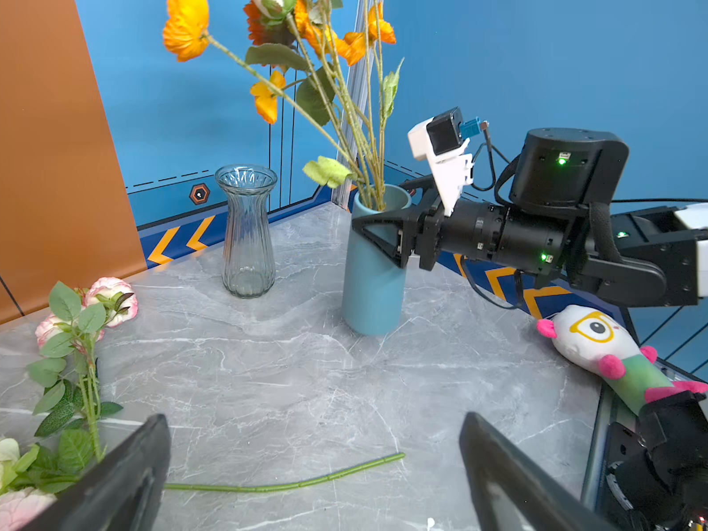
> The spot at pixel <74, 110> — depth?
0.383 m
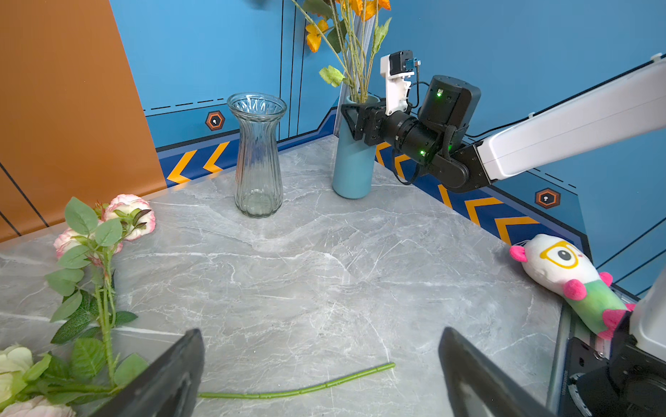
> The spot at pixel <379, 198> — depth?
0.640 m
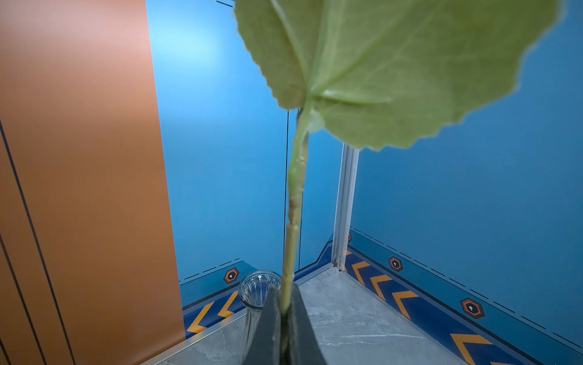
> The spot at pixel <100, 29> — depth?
0.335 m
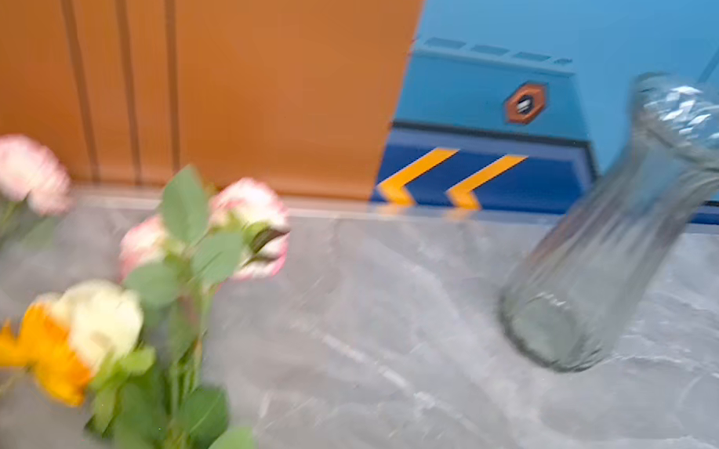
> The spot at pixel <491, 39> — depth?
0.503 m
